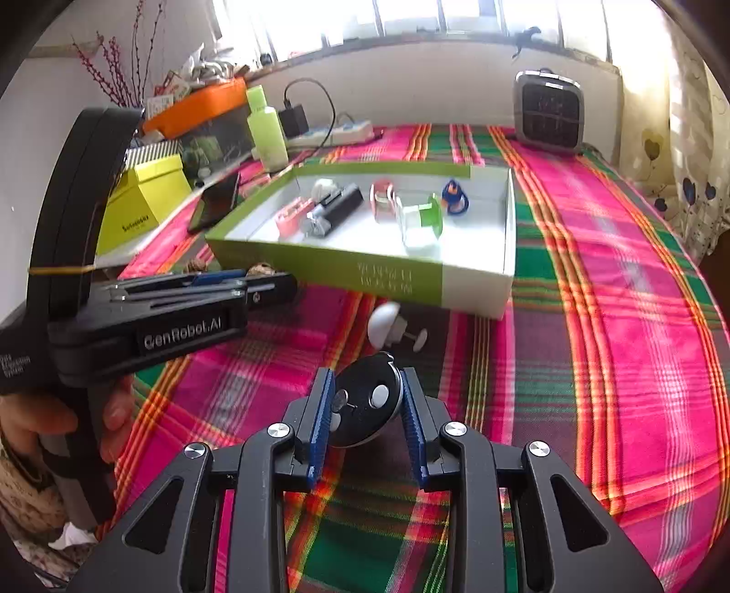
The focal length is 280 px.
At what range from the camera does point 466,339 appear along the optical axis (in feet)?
0.485

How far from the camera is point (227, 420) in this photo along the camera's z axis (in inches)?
5.49

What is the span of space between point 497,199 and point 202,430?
0.298 m

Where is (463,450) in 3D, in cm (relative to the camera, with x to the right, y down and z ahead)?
(2.8, 4.0, 6.8)

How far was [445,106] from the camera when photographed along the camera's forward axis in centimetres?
49.9

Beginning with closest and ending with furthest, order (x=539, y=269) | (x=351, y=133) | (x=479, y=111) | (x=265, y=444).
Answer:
1. (x=265, y=444)
2. (x=539, y=269)
3. (x=351, y=133)
4. (x=479, y=111)

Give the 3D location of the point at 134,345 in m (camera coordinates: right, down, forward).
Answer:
(-0.074, 0.013, 0.069)

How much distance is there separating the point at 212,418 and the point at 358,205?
0.220 meters

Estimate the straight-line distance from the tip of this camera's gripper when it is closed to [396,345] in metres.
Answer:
0.034

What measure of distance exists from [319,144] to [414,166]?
0.298 meters

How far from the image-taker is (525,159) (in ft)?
1.001

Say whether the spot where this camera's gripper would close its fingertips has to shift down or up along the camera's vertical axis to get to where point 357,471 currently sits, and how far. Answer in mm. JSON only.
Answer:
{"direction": "down", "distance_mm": 39}

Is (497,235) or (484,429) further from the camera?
(497,235)

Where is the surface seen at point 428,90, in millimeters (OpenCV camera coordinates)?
(147, -485, 480)

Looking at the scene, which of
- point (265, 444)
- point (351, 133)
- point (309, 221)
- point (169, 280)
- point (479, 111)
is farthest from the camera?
point (479, 111)

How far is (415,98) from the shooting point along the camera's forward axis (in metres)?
0.504

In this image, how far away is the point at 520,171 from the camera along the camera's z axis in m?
0.278

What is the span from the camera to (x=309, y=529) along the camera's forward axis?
3.73 inches

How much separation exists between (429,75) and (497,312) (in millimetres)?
604

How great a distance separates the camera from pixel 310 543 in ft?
0.294

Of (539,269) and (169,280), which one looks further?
(539,269)

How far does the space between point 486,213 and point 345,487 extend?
0.755 ft

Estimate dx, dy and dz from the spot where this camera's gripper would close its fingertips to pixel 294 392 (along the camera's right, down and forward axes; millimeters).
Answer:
(-39, 11, 17)

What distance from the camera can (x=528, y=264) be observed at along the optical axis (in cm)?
17.4

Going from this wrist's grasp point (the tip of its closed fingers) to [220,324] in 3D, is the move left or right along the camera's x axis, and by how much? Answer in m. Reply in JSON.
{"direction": "left", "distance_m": 0.056}

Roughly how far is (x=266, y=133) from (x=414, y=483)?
0.485 meters

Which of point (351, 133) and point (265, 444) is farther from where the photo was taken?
point (351, 133)
